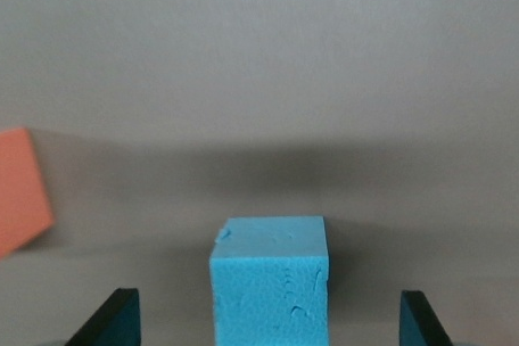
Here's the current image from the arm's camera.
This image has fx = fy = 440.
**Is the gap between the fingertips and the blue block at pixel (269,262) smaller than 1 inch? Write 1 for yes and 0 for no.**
0

